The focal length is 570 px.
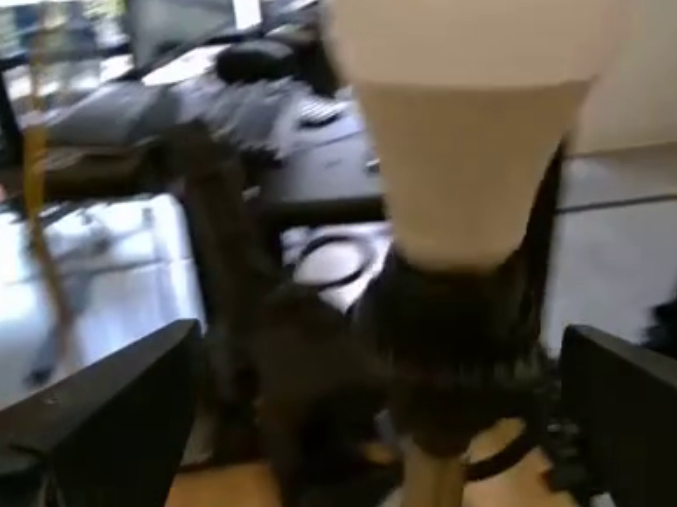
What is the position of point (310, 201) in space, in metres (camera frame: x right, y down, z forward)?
(-0.044, -0.079, 0.870)

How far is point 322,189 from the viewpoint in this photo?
894 millimetres

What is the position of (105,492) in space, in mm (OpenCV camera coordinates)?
(-30, 30, 70)

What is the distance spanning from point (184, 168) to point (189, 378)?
41.1 cm

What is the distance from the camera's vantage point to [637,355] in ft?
0.29

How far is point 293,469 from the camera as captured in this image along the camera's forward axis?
0.30 meters

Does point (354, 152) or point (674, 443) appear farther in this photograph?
point (354, 152)

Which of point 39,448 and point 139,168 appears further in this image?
point 139,168

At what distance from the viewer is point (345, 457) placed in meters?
0.30

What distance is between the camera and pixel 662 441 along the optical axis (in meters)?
0.08

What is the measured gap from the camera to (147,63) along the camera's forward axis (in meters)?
0.83

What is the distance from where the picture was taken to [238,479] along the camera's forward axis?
69.2 centimetres

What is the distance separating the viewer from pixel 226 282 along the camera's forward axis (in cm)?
44.0

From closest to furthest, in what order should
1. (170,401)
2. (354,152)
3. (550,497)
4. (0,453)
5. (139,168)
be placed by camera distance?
1. (0,453)
2. (170,401)
3. (550,497)
4. (139,168)
5. (354,152)

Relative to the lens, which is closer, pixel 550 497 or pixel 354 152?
pixel 550 497

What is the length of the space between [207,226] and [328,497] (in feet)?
0.81

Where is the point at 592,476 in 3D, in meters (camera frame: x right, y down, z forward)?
(0.296, 0.262, 0.674)

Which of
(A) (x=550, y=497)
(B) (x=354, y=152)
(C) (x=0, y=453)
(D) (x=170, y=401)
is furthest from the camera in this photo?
(B) (x=354, y=152)

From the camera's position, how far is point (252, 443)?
0.68 meters

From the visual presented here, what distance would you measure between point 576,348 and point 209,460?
2.238 ft

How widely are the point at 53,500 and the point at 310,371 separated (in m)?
0.25

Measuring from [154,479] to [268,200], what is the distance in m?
0.80

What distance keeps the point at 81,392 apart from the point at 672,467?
0.260 ft
